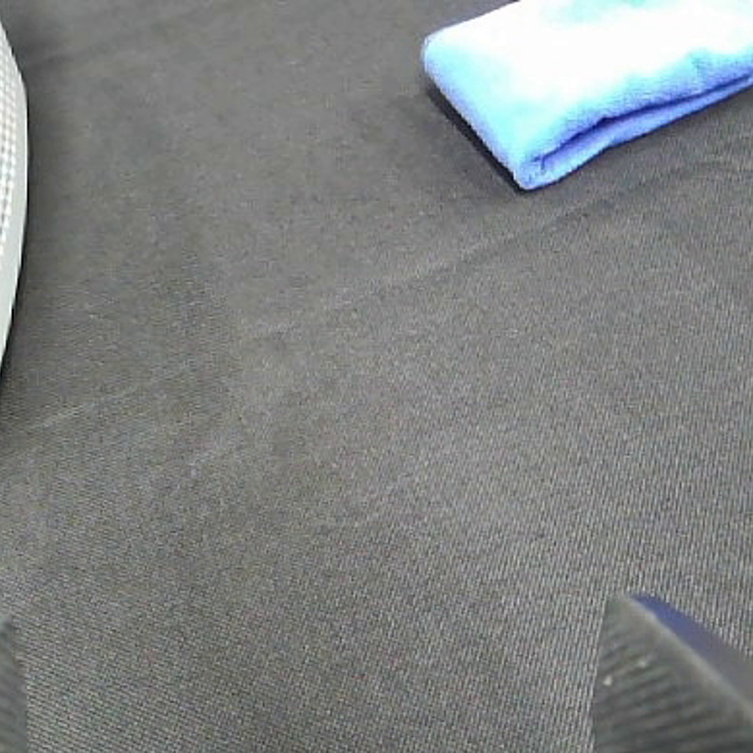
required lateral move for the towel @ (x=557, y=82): Right
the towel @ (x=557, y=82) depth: 48 centimeters
